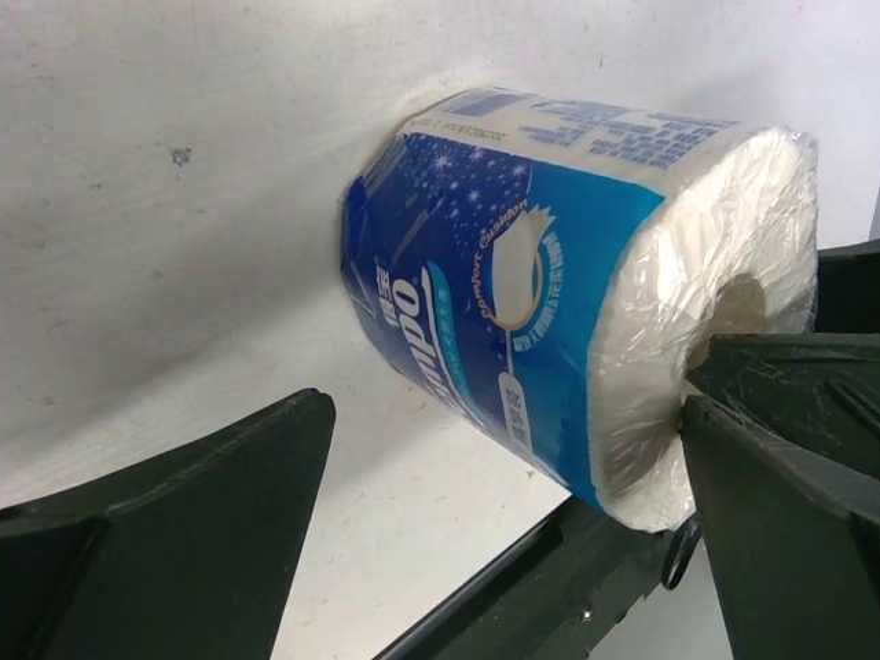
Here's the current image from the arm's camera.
Compute the depth of the roll @ x=576, y=234 in camera coordinates. Reply in plain English. -> About 121 mm from the camera.
Not the length, the width: how wide is the roll @ x=576, y=234? Reply in plain English. -> 110 mm wide.
